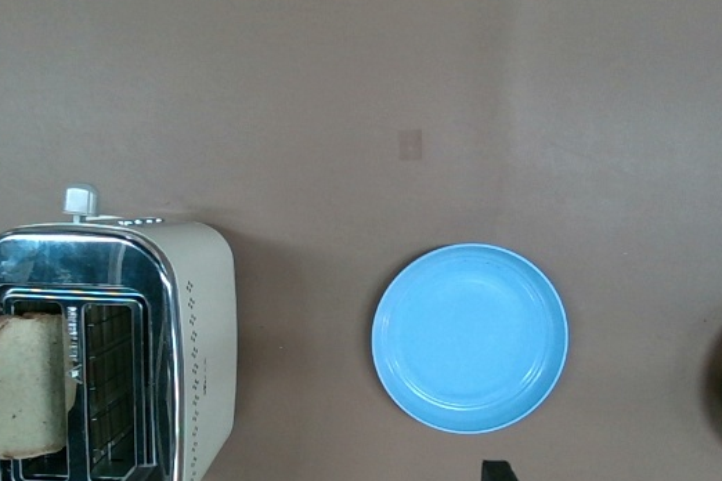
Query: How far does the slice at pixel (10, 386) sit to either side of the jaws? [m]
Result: left by 0.228
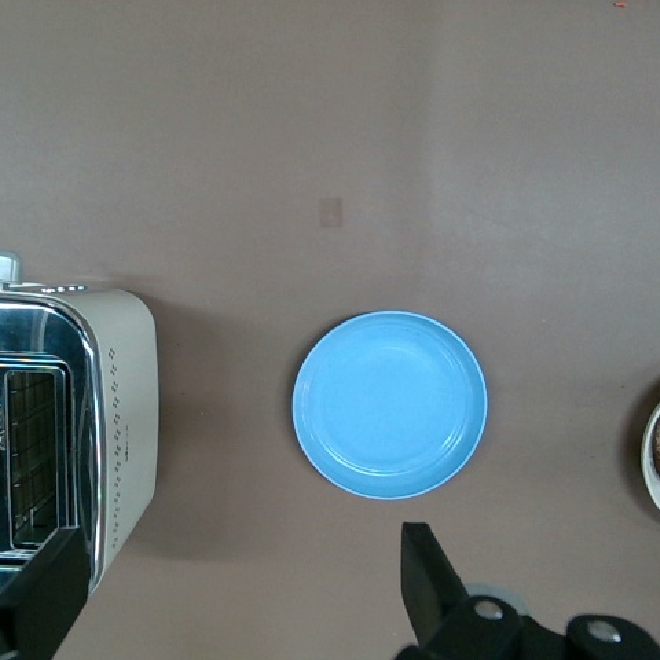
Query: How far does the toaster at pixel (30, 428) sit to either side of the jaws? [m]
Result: left by 0.182
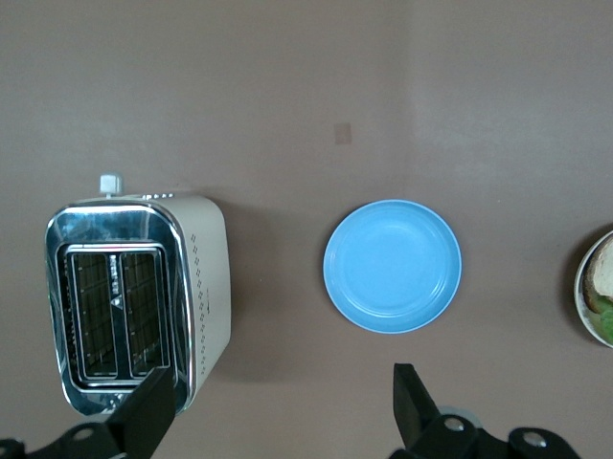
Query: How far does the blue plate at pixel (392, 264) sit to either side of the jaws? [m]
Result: right by 0.133
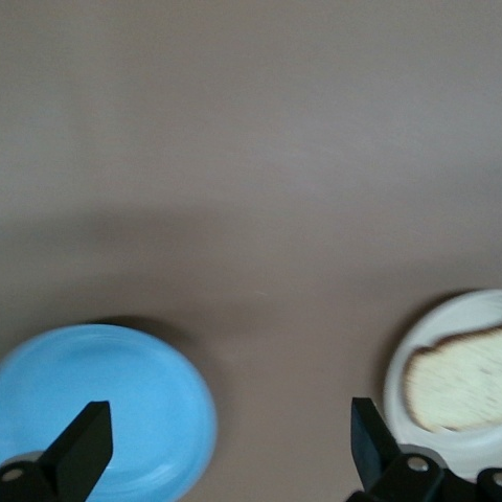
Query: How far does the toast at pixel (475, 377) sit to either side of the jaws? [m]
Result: right by 0.229
